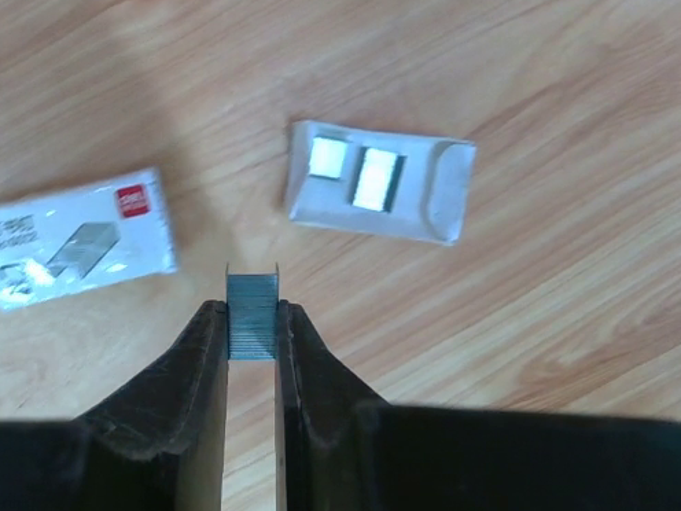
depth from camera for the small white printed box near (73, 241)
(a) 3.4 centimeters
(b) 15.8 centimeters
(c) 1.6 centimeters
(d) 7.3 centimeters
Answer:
b
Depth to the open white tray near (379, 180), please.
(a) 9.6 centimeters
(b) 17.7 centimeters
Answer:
b
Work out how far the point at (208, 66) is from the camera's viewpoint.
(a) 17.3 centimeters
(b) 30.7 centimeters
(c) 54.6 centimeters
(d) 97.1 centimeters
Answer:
a
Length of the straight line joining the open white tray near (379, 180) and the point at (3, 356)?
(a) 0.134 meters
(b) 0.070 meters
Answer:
a
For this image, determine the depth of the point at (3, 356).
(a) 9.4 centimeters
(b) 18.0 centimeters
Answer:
b
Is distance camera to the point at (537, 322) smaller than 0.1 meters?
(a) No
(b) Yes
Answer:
a
